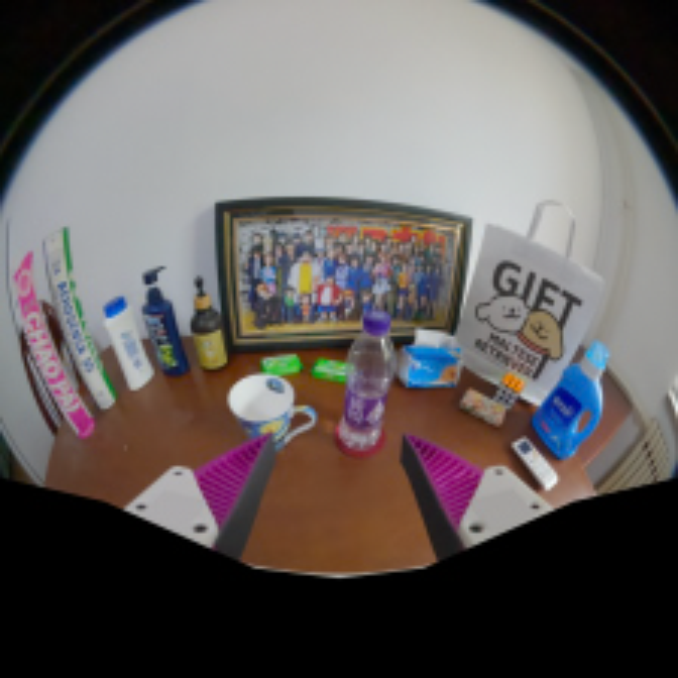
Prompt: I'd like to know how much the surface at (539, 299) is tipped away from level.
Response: approx. 87°

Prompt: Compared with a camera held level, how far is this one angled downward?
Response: approx. 34°

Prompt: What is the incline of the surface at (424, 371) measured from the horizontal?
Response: approx. 67°

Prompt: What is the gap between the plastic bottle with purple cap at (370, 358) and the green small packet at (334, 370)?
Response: approx. 145 millimetres

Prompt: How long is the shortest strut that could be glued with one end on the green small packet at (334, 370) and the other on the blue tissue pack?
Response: approx. 106 millimetres

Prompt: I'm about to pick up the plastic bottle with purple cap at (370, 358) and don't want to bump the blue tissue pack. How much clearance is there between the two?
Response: approx. 137 millimetres

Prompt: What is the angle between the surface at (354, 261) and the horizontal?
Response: approx. 77°

